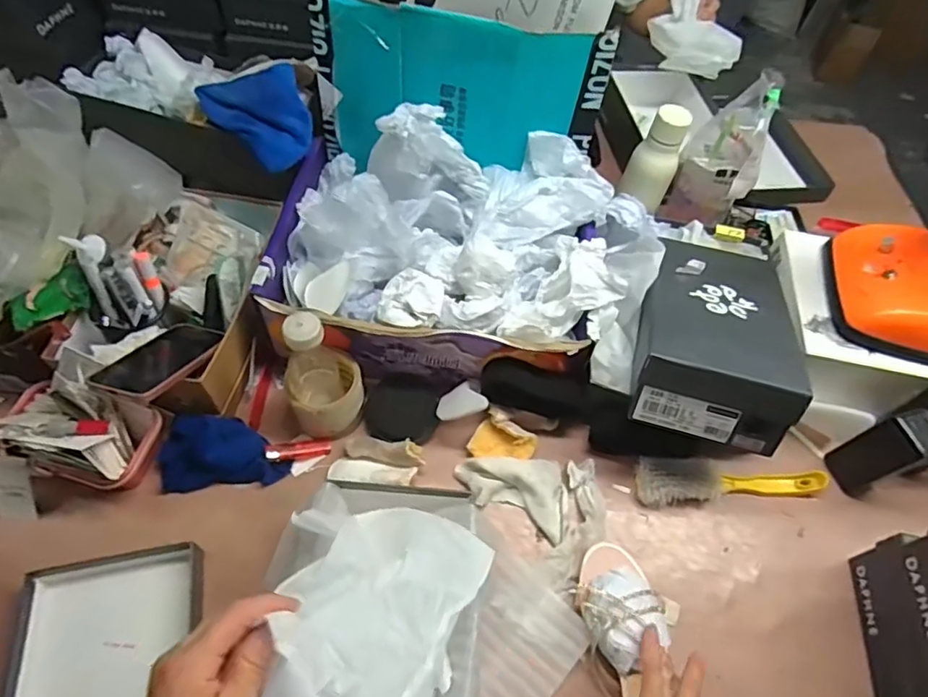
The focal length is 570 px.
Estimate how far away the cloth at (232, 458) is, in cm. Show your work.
Opposite edges: (160, 475), (292, 463)
Real size across the line of sight ≈ 15.5 cm
Apparent size = √((292 - 160)² + (475 - 463)²) = 133 px
Depth = focal length × real size / apparent size = 570 × 15.5 / 133 = 66.4 cm
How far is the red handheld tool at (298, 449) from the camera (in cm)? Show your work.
Opposite edges: (265, 454), (331, 447)
Real size across the line of sight ≈ 8.1 cm
Apparent size = √((331 - 265)² + (454 - 447)²) = 66 px
Depth = focal length × real size / apparent size = 570 × 8.1 / 66 = 70.0 cm
